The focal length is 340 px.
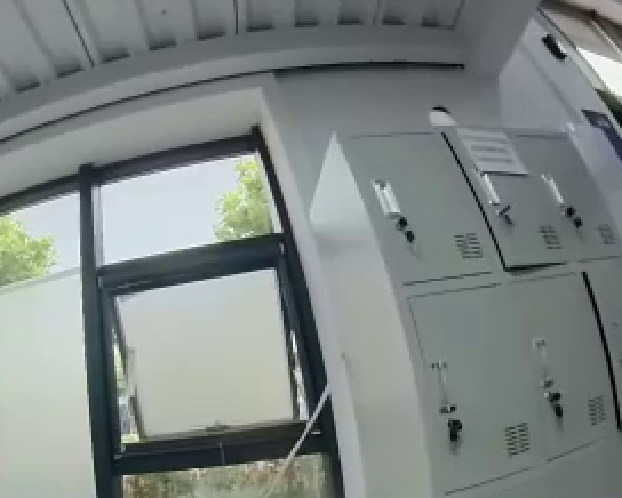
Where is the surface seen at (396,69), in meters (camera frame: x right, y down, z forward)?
(0.497, -0.953, 1.970)

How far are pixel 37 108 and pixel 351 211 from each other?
152.2cm

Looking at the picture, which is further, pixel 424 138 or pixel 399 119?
pixel 399 119

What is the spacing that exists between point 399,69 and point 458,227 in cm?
139.0

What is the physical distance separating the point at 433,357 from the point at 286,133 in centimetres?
113.0

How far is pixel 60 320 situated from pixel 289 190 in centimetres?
121.3

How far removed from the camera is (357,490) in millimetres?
1038

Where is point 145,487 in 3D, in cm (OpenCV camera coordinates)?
(-63.0, 100.1, 110.6)

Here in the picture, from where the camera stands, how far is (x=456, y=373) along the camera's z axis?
74.7 centimetres

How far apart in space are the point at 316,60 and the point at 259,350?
56.46 inches

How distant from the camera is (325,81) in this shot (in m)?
1.82

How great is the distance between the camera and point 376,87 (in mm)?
1862

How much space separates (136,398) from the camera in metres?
1.32

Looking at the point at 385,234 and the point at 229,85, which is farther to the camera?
the point at 229,85

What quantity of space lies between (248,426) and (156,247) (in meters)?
0.96

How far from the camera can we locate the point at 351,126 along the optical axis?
169.4 centimetres

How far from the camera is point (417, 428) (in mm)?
702

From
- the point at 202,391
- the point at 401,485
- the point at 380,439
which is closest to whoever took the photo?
the point at 401,485

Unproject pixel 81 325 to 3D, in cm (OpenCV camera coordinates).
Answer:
(-102.3, 31.4, 131.0)

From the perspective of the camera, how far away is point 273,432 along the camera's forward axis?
1.24 m

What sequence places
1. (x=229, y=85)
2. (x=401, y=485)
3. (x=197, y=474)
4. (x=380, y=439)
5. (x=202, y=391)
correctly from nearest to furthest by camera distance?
(x=401, y=485)
(x=380, y=439)
(x=197, y=474)
(x=202, y=391)
(x=229, y=85)

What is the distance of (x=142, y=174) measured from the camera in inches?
69.20
